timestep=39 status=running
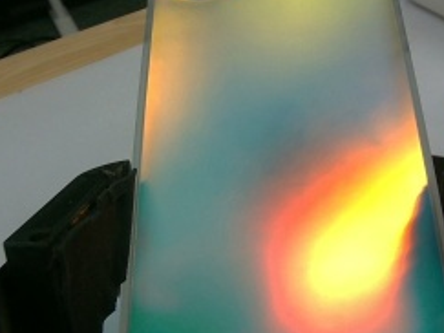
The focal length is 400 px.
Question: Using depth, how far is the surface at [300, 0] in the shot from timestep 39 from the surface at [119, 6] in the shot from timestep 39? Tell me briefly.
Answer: Just about 1.808 metres.

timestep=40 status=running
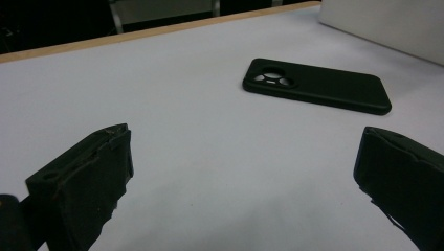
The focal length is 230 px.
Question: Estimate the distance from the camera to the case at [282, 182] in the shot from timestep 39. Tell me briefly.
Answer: About 0.086 metres.

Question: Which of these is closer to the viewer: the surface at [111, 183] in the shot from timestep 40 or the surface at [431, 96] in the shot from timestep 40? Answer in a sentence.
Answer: The closer one is the surface at [111, 183] in the shot from timestep 40.

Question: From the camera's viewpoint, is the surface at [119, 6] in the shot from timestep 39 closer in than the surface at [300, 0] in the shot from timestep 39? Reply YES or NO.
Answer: NO

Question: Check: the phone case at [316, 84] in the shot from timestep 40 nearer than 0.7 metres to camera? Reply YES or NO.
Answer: YES

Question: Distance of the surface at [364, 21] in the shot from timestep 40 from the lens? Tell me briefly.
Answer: Somewhere near 0.389 metres.

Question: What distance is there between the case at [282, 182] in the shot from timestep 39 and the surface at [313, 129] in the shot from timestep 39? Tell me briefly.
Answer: Around 0.015 metres, point to point.

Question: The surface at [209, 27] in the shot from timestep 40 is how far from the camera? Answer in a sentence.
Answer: The surface at [209, 27] in the shot from timestep 40 sits about 0.439 metres away.

